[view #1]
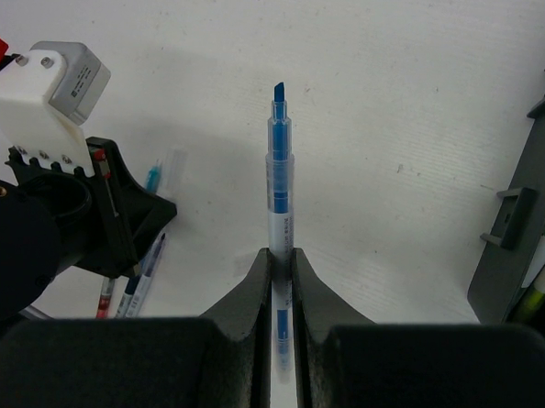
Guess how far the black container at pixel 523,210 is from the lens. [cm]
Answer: Maybe 19.0 centimeters.
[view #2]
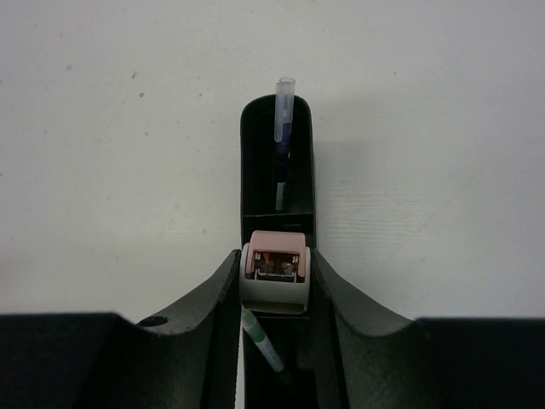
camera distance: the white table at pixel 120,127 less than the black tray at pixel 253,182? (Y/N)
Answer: N
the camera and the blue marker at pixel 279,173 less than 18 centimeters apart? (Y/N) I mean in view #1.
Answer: Y
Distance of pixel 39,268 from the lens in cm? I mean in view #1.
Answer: About 19.3 centimeters.
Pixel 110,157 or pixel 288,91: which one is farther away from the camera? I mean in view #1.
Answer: My answer is pixel 288,91.
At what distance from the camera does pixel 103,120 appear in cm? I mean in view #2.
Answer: It's about 38.1 centimeters away.
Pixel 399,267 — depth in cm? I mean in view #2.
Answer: It's roughly 30.4 centimeters from the lens.
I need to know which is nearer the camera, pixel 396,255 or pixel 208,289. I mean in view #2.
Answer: That would be pixel 208,289.
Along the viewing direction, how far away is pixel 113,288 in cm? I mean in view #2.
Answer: Its depth is about 35.2 centimeters.
